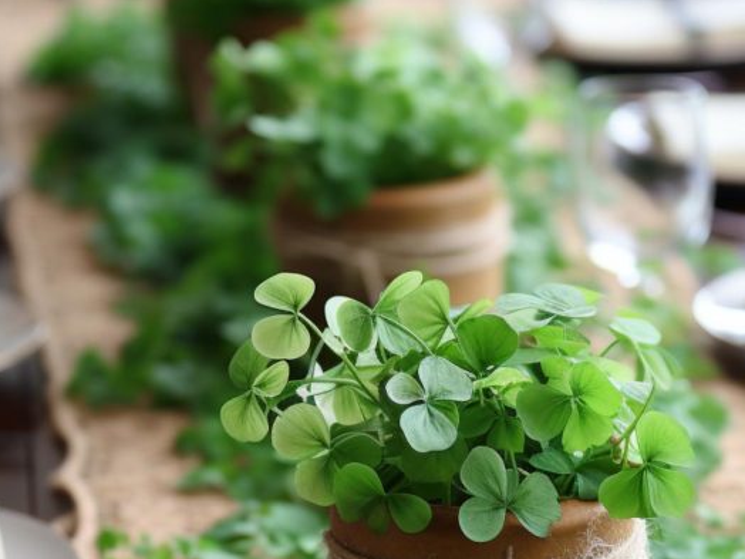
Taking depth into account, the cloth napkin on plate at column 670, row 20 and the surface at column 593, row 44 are 0.07m apart.
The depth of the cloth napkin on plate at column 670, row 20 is 1.85m.
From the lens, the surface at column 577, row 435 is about 0.90m away.
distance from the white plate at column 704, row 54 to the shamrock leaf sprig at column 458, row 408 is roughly 0.96m
